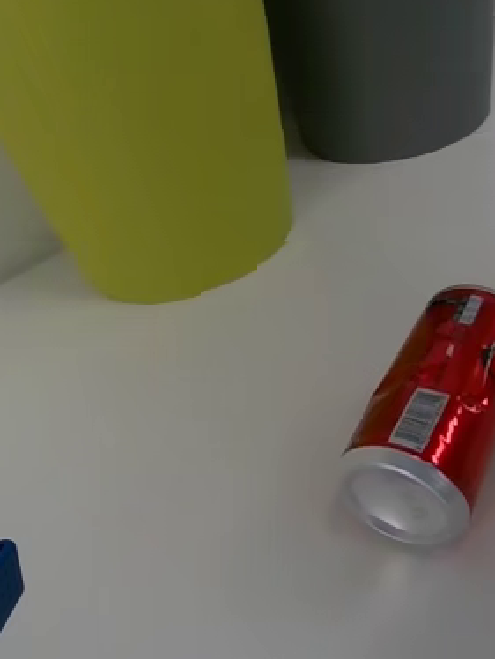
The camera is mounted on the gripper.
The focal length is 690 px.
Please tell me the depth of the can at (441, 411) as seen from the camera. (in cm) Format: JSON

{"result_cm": 25.3}

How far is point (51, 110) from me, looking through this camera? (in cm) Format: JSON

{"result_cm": 37.2}

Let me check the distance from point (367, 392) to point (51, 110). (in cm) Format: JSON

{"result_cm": 22.0}

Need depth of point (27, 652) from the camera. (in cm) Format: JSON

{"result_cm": 27.6}

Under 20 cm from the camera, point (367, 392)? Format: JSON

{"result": false}

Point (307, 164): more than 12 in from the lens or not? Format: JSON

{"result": true}

